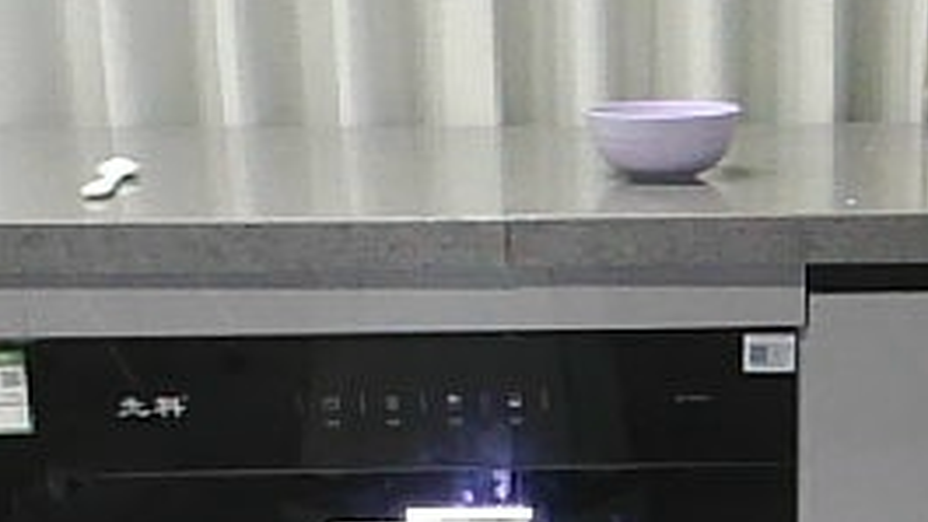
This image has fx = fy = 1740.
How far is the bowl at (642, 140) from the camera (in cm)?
142.2
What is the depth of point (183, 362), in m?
1.316
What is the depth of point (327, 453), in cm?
134.3
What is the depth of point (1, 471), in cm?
133.8
